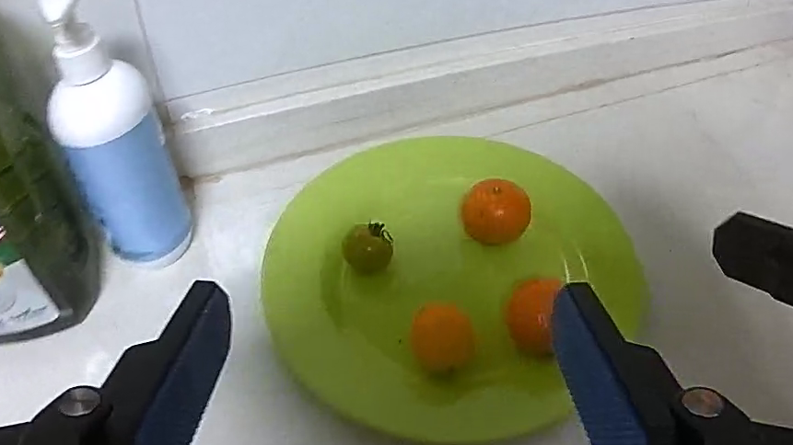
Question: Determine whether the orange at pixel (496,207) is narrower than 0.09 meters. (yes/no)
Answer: Yes.

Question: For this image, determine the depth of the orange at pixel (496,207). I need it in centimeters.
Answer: 33.0 centimeters.

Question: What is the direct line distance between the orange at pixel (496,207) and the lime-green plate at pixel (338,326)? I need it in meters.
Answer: 0.115 meters.

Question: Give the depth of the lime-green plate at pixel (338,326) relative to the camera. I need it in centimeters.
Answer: 29.7 centimeters.

